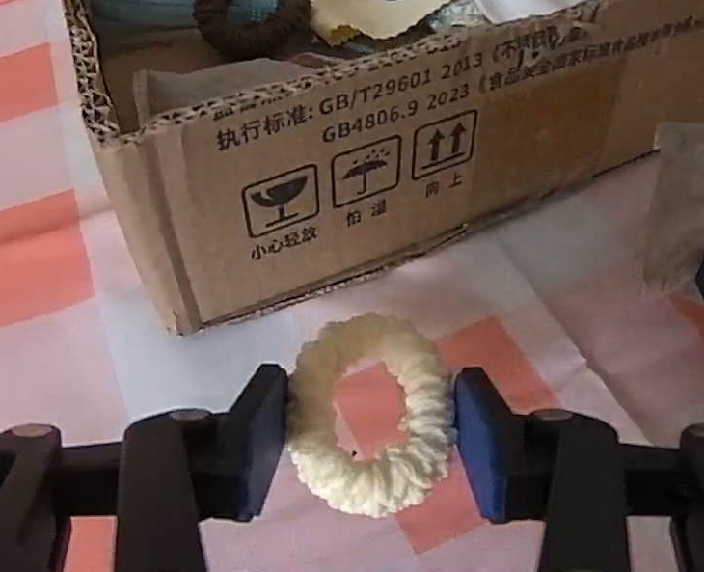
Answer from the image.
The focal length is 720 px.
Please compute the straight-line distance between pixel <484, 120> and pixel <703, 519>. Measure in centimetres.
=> 14.0 cm.
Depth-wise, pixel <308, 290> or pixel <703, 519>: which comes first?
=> Pixel <703, 519>.
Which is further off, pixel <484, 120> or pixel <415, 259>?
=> Pixel <415, 259>.
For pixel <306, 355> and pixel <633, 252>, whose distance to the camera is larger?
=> Pixel <633, 252>.
